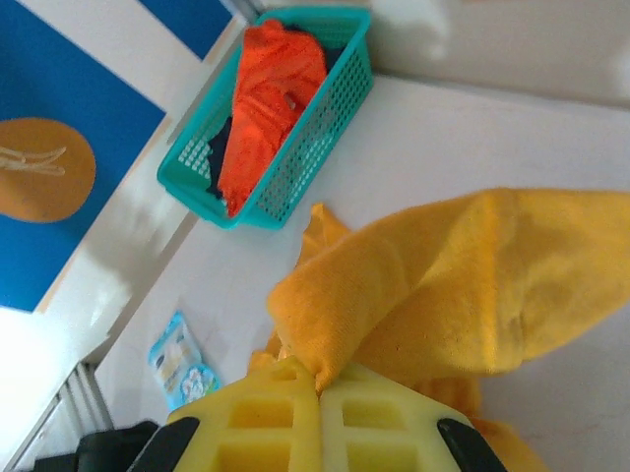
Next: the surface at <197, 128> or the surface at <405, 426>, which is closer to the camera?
It looks like the surface at <405, 426> is nearer.
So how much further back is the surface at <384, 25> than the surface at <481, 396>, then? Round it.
Around 16 cm deeper.
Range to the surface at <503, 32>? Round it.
Maybe 41 cm.
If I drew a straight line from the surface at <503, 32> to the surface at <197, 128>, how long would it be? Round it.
~47 cm
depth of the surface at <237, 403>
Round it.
Looks like 7 cm.
